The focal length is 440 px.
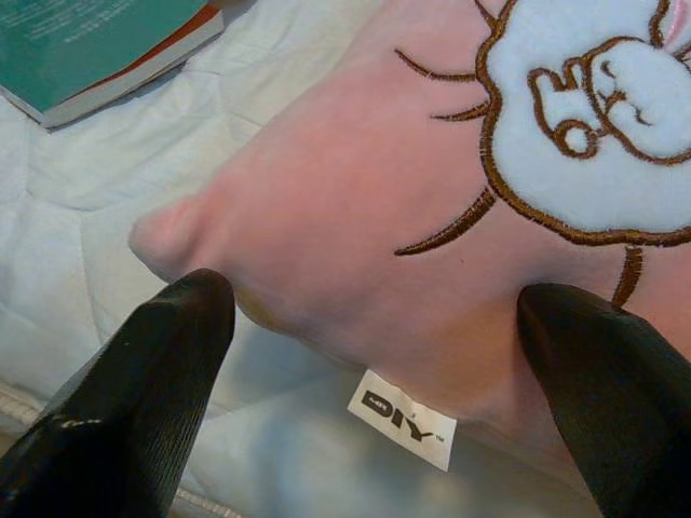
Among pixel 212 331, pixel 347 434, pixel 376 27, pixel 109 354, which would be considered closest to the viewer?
pixel 109 354

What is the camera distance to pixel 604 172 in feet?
0.326

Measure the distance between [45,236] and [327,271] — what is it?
7.47 inches

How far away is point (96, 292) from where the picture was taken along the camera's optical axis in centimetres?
21.1

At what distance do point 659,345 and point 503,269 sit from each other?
36 mm

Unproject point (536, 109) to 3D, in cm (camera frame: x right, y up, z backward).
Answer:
(4.7, 3.5, -10.5)

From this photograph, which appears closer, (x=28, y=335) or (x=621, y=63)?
(x=621, y=63)

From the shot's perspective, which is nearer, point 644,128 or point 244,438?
point 644,128

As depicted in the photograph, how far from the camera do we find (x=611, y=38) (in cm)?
11.0

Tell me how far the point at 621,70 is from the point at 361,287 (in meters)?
0.084

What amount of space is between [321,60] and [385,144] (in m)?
0.217

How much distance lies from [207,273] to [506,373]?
3.03 inches

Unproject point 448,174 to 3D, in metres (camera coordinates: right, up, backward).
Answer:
(0.025, 0.019, -0.104)

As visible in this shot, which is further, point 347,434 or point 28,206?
point 28,206

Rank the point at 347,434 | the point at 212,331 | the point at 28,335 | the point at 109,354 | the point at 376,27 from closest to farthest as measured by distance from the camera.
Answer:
the point at 109,354, the point at 212,331, the point at 376,27, the point at 347,434, the point at 28,335

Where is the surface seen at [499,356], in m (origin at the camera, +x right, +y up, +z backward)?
(0.038, -0.024, -0.105)

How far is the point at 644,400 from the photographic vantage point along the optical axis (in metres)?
0.064

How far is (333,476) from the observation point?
0.185m

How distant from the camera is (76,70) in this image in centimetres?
27.7

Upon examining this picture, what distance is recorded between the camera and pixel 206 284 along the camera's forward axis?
10.0cm

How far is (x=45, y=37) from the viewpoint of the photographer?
29.7 cm

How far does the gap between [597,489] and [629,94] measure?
0.088m

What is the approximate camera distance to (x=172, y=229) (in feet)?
0.375
